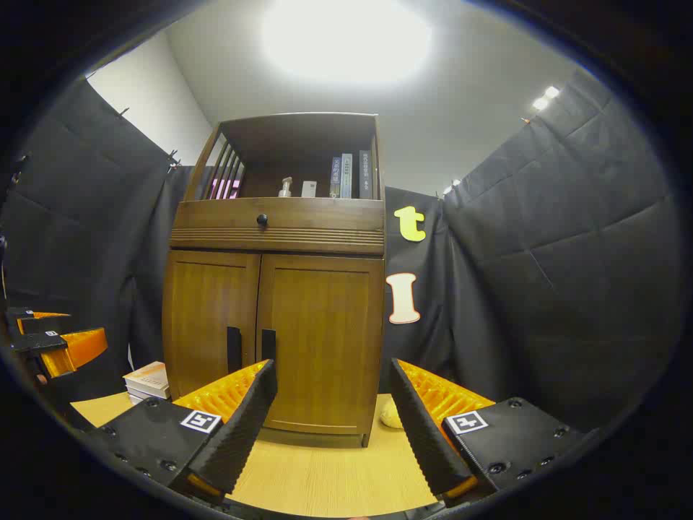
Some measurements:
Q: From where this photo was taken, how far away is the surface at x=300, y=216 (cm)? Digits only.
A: 52.2
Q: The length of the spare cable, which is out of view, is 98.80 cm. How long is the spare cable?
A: The spare cable is 98.80 cm long.
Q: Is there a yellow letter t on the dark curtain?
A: Yes, there is.
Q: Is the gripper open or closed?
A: The gripper is open.
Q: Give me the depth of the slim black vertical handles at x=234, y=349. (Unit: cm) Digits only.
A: 41.3
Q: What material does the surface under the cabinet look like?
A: Wood
